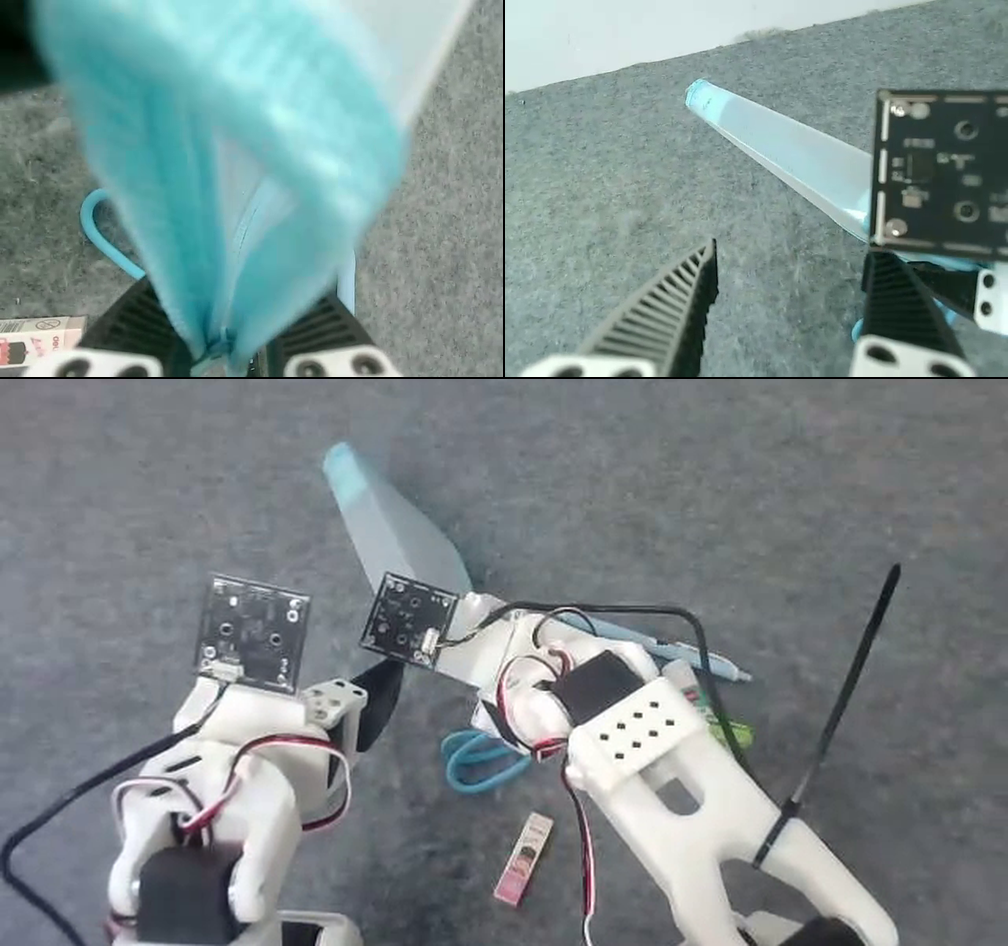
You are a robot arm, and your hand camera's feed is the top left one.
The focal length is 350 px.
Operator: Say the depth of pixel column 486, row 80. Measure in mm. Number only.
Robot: 260
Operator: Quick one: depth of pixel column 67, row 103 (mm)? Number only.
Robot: 170
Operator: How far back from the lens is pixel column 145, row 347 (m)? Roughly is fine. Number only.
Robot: 0.08
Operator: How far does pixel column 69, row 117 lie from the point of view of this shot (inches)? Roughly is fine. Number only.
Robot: 7
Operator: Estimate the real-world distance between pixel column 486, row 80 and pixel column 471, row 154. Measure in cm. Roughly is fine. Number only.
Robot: 6
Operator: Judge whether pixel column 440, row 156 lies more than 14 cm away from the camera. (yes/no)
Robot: yes
